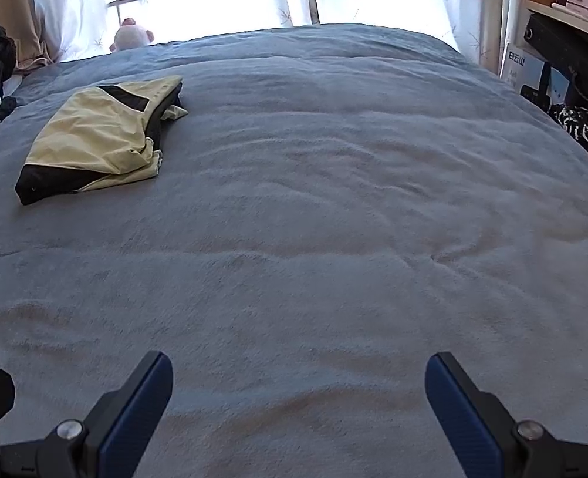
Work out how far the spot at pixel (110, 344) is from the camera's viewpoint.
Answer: The spot at pixel (110, 344) is at a depth of 28.7 cm.
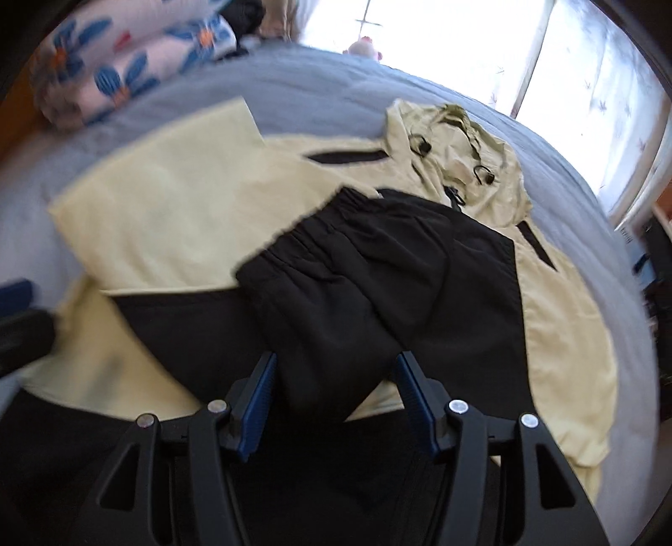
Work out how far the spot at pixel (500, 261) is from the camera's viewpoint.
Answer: The spot at pixel (500, 261) is at a depth of 20.4 cm.
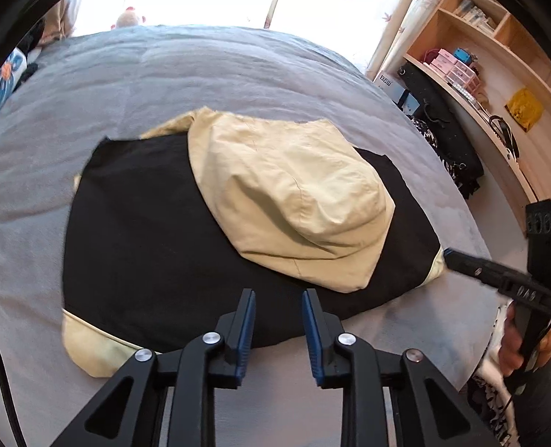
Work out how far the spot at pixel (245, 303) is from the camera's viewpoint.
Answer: The spot at pixel (245, 303) is at a depth of 9.9 cm.
